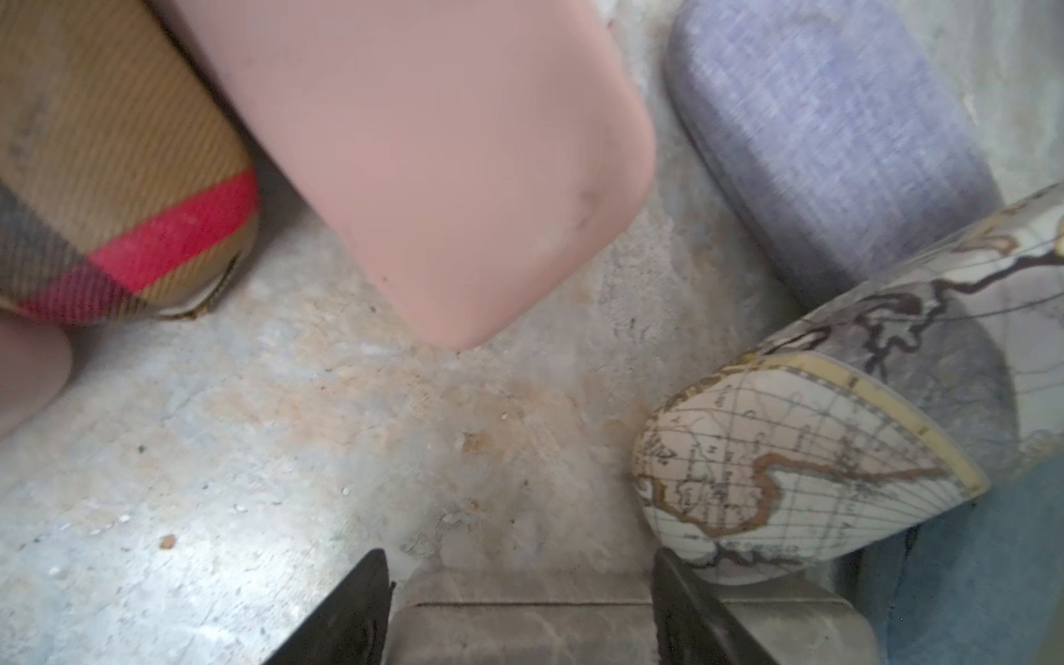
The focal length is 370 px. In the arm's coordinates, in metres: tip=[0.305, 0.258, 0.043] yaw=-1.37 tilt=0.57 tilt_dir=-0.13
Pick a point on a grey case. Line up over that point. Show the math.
Grey case: at (518, 628)
Where the gripper would land: (500, 522)
Error right in the image ~ 0.000 m
Error up in the image ~ -0.012 m
Image right, in the arm's axes = (cos(yaw), sin(yaw)) = (cos(-1.37), sin(-1.37)) = (0.199, -0.980)
Image up, in the arm's axes = (-sin(yaw), cos(yaw)) = (0.980, 0.199)
Move = error right * image right + error up * image up = 0.000 * (0.199, -0.980) + (-0.012) * (0.980, 0.199) = (-0.012, -0.002) m
New position = tip + move = (0.305, 0.258) + (-0.012, -0.002) = (0.293, 0.256) m
Length of the move = sqrt((-0.012)**2 + (-0.002)**2) = 0.012 m
Lined up before moving (within 0.02 m)? 0.012 < 0.02, so yes
